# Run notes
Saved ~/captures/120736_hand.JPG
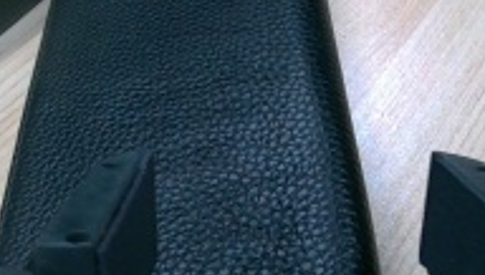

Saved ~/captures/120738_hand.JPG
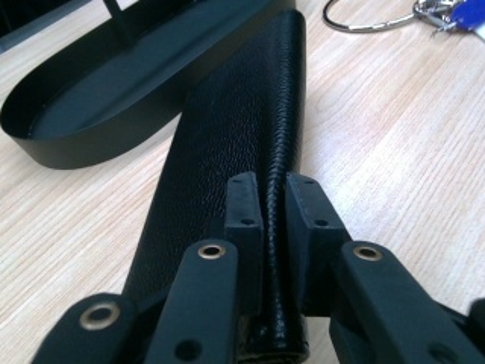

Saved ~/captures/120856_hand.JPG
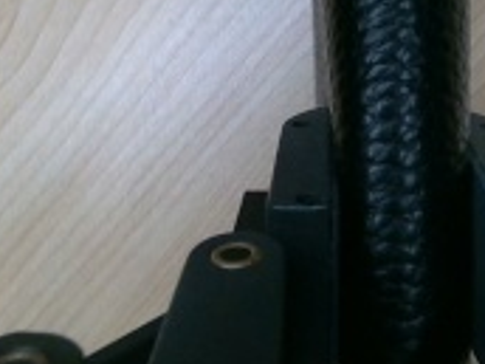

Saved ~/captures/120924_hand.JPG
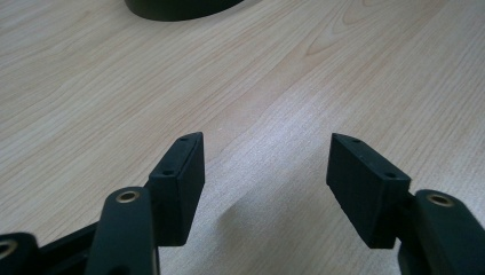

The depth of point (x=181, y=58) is 191 mm.
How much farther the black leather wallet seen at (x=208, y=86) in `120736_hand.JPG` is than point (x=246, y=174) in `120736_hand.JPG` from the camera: 30 mm.
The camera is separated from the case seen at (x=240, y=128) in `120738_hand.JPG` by 177 mm.
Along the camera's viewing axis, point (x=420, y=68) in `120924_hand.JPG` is 156 mm out.
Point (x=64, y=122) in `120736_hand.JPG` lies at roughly 161 mm from the camera.
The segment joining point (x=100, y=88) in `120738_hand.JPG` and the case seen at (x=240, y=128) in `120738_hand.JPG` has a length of 198 mm.
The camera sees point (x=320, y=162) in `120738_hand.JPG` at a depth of 189 mm.
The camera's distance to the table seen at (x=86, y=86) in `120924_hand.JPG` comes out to 186 mm.
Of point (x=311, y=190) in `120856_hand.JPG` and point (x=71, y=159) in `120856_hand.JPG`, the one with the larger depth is point (x=71, y=159) in `120856_hand.JPG`.
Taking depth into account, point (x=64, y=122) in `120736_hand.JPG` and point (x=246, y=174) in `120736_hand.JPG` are 65 mm apart.
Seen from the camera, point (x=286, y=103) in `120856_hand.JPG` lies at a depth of 172 mm.
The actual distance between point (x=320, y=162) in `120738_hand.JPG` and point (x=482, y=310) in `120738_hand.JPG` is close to 136 mm.
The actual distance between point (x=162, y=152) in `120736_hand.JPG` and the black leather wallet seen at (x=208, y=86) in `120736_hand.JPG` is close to 26 mm.
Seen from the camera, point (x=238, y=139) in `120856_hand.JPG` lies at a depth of 177 mm.
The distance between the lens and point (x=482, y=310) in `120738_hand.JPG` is 58 mm.
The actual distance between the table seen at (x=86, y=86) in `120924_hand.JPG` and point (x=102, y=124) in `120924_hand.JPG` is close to 47 mm.
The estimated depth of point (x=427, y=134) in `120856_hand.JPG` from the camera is 83 mm.
